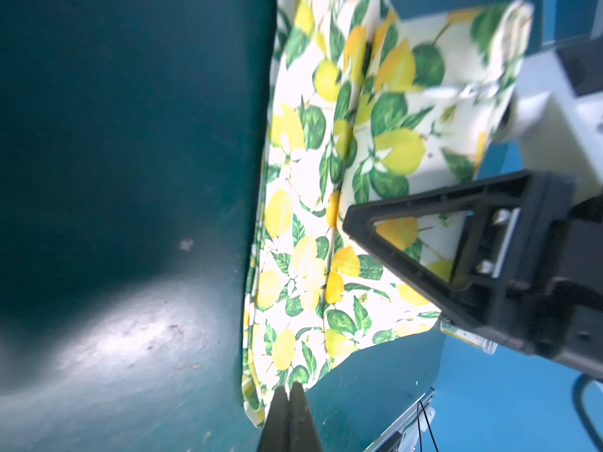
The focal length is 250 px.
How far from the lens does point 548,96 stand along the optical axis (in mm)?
124

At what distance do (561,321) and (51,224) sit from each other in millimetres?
175

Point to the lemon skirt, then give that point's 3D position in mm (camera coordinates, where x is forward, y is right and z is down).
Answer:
(307, 196), at (147, 3, -15)

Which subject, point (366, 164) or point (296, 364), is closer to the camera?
point (366, 164)

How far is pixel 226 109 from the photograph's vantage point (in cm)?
11.1

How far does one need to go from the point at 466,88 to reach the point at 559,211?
6.0 centimetres

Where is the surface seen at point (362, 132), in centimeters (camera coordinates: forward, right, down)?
(15.0, 3.4, -4.9)

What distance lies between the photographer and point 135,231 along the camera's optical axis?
0.094m

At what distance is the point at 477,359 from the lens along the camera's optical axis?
1.821 feet

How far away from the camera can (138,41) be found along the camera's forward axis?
8.6cm

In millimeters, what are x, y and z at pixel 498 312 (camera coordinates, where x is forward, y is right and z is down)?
(94, 72, 30)

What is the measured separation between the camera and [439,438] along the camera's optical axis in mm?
601

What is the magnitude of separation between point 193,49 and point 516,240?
13.7cm

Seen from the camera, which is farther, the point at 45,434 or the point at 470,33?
the point at 470,33

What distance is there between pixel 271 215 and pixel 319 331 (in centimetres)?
10.0

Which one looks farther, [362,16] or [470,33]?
[362,16]

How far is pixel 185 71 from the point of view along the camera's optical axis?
0.319 ft

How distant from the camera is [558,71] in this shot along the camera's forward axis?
12.3 cm
